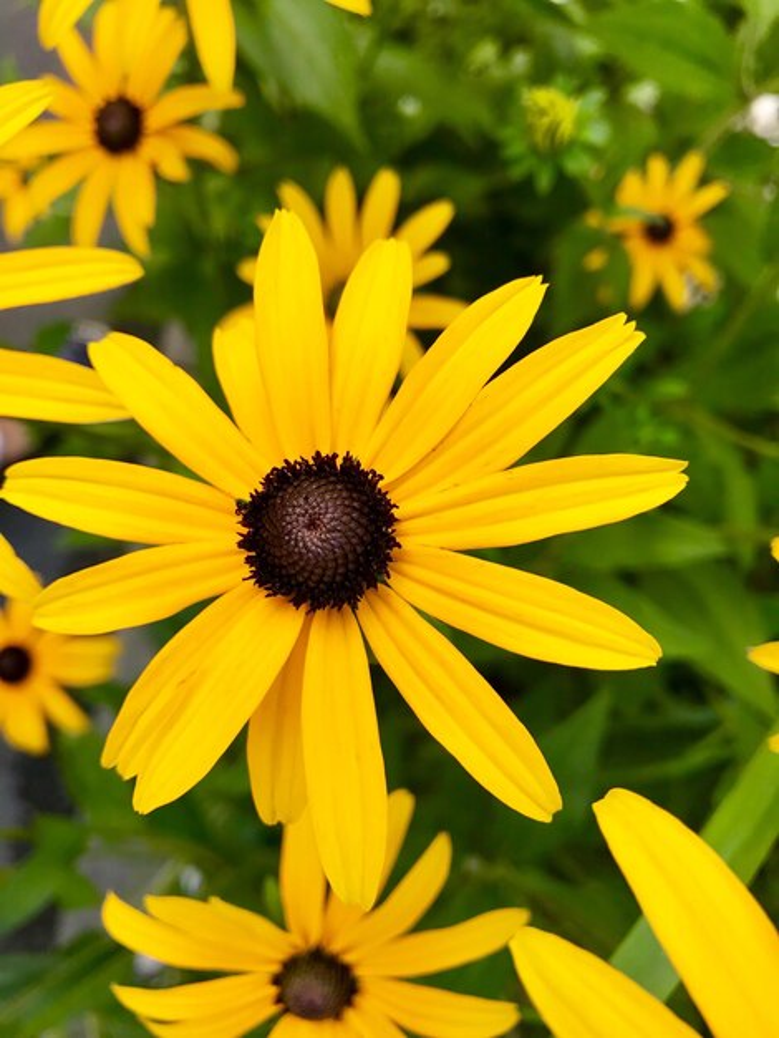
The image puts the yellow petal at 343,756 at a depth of 19.4 centimetres.
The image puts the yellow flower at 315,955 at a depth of 23.2 centimetres.
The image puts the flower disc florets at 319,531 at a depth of 20.7 centimetres.
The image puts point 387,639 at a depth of 20.1 centimetres.
